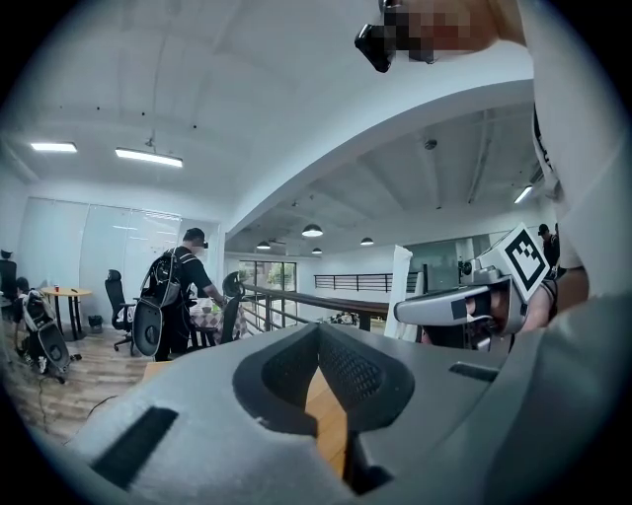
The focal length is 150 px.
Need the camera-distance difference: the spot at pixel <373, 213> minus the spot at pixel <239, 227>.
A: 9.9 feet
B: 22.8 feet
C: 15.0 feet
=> A: 9.9 feet
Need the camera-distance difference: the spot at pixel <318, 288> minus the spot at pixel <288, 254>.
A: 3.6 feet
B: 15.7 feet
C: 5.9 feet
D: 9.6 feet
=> C: 5.9 feet
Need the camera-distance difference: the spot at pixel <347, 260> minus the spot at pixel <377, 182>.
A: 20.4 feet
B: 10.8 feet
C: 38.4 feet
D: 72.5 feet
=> B: 10.8 feet
